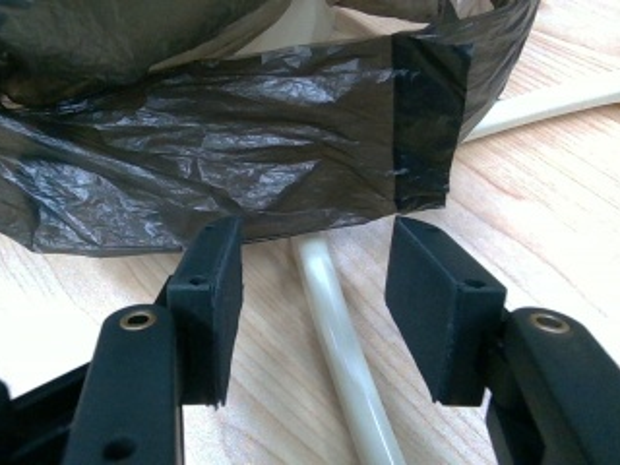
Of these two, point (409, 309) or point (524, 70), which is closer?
point (409, 309)

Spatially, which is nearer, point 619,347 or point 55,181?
point 55,181

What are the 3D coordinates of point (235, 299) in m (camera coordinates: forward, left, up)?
(0.090, 0.016, -0.014)

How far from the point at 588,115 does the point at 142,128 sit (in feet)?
0.57

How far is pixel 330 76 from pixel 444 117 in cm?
3.3

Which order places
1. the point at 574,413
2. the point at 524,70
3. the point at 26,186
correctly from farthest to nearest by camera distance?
the point at 524,70, the point at 26,186, the point at 574,413

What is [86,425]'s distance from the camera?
4.6cm

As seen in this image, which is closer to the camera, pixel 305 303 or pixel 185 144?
pixel 185 144

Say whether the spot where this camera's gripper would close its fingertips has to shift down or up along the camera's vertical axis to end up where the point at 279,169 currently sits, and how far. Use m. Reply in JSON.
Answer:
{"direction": "up", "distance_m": 0.021}

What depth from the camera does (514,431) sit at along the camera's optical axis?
6.7 cm

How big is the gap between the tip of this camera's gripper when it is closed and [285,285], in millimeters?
35

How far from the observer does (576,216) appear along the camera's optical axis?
0.16 metres

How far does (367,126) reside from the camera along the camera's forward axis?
104 millimetres

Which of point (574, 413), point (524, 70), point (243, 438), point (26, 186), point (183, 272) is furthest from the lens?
point (524, 70)

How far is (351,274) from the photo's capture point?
0.481ft

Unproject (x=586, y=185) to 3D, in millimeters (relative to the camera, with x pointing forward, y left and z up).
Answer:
(162, -101, 17)

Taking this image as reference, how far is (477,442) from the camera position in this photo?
12.5 centimetres

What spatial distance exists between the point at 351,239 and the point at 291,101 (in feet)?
0.21

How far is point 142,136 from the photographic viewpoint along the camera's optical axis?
0.09 meters

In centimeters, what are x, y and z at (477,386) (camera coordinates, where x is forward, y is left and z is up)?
(7.9, -3.0, -2.8)

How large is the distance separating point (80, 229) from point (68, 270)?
0.07 m

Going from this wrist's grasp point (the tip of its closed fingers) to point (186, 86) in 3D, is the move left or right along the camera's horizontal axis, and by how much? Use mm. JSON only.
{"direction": "left", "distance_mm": 29}

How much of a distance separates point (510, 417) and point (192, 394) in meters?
0.05

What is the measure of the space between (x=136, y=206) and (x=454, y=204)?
114mm

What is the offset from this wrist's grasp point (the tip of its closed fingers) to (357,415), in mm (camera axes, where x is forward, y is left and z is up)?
(10, -14, -46)

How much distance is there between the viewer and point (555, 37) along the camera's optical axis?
193 mm

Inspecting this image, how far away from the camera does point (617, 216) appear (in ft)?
0.52
